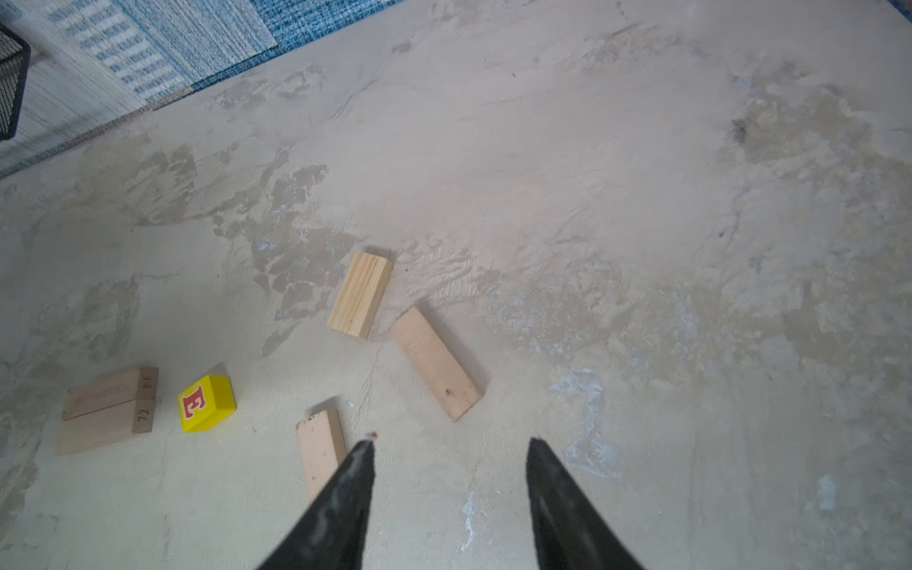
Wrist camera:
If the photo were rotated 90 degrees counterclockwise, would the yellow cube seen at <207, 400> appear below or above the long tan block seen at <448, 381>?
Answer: below
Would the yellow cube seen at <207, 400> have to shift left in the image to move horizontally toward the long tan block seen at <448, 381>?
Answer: no
